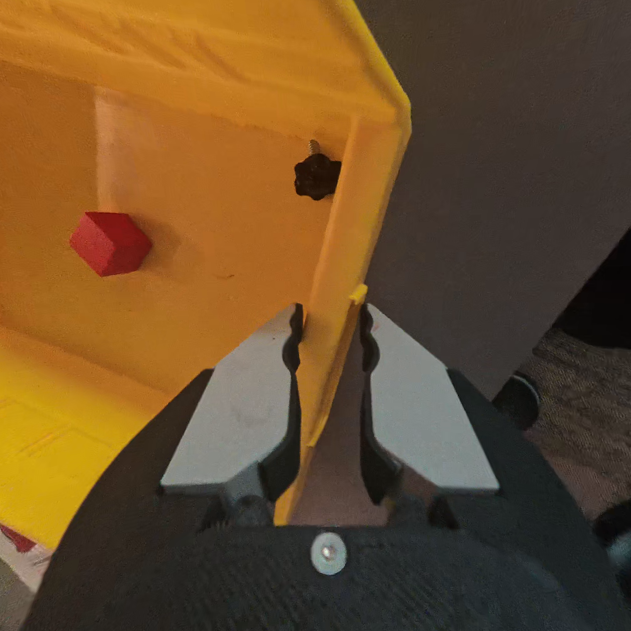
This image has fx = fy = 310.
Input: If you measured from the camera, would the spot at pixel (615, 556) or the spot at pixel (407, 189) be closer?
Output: The spot at pixel (407, 189).
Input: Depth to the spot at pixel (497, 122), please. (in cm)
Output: Roughly 13.9 cm.
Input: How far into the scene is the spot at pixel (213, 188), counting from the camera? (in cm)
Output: Roughly 17.9 cm.
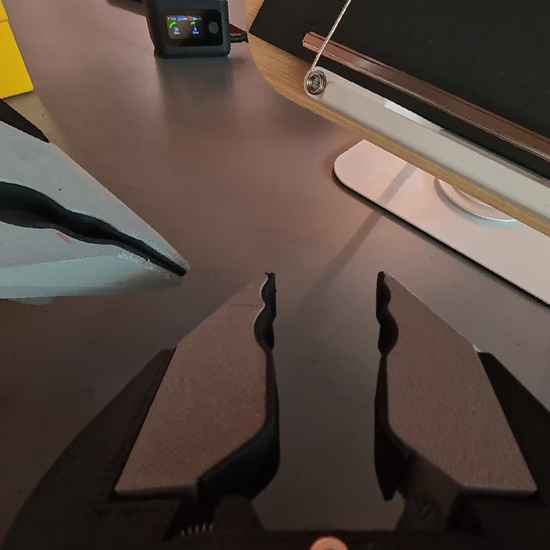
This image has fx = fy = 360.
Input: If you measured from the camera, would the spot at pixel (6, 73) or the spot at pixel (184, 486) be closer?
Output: The spot at pixel (184, 486).
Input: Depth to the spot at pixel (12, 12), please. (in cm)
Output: Roughly 45.8 cm.
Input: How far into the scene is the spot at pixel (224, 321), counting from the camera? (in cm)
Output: Roughly 10.6 cm.
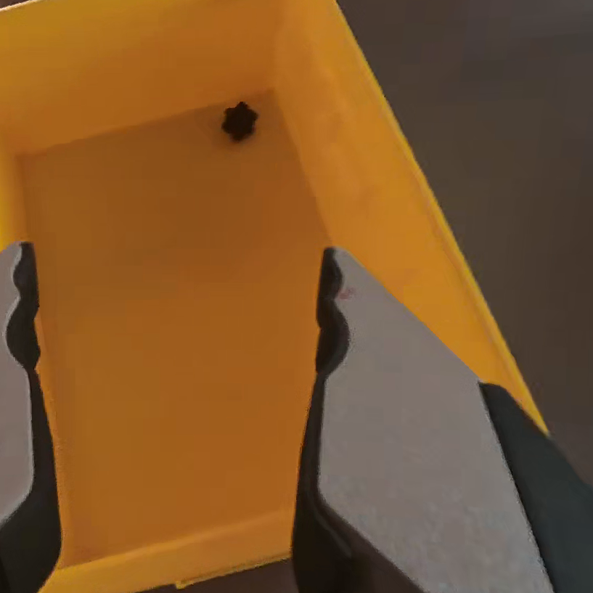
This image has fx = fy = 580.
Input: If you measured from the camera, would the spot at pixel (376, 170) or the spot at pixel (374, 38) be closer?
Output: The spot at pixel (376, 170).
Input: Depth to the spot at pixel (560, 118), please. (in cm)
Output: Roughly 41.4 cm.
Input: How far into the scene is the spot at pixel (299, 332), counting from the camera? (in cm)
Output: Roughly 34.2 cm.
